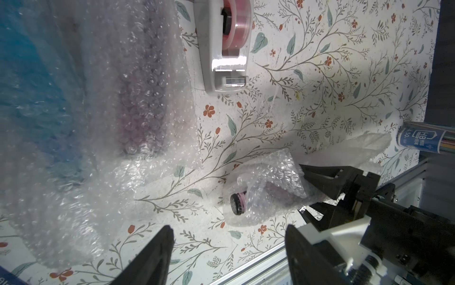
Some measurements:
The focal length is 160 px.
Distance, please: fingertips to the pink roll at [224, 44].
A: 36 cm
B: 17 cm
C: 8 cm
B
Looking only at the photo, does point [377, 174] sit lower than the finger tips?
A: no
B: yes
A
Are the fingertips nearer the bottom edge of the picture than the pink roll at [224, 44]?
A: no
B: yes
B
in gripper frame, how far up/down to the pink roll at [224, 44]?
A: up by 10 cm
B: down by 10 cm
A
